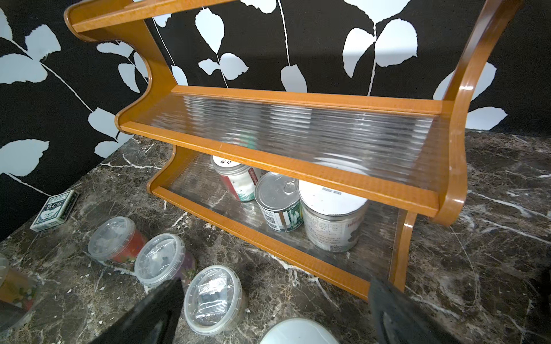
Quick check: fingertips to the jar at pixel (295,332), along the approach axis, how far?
~30 millimetres

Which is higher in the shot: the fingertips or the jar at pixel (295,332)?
the fingertips

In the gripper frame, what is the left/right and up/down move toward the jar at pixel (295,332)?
right 18 millimetres / down 97 millimetres

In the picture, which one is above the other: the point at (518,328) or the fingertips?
the fingertips

